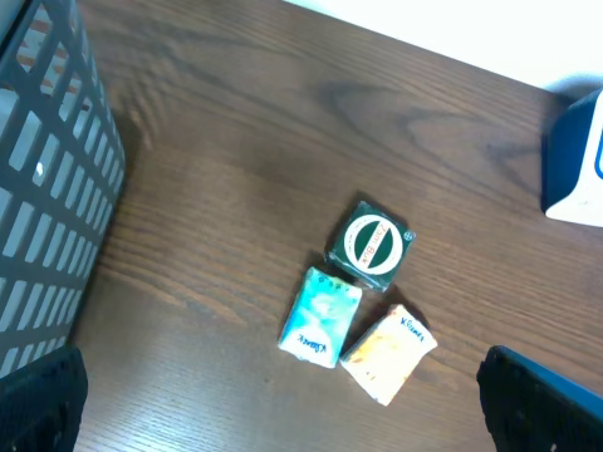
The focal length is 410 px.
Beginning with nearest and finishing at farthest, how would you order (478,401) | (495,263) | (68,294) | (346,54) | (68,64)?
(68,64), (68,294), (478,401), (495,263), (346,54)

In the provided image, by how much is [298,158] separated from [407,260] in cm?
15.0

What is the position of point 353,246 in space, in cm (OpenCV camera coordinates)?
(4.7, 1.9, 37.8)

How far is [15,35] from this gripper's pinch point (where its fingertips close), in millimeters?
145

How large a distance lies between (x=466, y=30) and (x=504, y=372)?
44.2cm

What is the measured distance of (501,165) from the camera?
1.491 ft

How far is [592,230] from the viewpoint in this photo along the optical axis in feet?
1.487

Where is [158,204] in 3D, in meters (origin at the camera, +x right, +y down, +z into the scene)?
(-0.138, -0.021, 0.386)

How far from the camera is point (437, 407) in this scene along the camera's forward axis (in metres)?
0.384

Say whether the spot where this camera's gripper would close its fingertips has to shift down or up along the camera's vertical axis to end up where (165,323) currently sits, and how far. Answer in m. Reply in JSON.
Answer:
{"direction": "down", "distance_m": 0.054}

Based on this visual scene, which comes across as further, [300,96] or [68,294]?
[300,96]

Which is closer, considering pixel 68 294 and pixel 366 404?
pixel 68 294

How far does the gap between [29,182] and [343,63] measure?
356 mm

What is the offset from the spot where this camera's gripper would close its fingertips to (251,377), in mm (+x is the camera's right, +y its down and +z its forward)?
(-39, 102, 268)

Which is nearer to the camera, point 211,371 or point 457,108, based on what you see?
point 211,371

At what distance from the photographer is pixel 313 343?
349 millimetres

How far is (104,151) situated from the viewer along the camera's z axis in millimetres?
295

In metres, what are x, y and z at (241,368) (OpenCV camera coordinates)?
(-0.054, 0.128, 0.364)

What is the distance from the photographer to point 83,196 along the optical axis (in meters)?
0.273

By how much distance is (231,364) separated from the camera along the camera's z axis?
0.363m

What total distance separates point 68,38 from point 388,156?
1.046 feet

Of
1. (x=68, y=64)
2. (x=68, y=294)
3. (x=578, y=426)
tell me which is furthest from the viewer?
(x=68, y=294)

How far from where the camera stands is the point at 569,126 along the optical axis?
427 millimetres

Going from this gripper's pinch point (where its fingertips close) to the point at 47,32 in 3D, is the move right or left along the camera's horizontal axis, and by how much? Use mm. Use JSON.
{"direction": "left", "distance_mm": 106}

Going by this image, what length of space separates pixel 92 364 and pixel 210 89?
0.288m

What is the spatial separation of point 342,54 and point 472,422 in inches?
15.63

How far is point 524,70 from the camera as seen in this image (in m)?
0.469
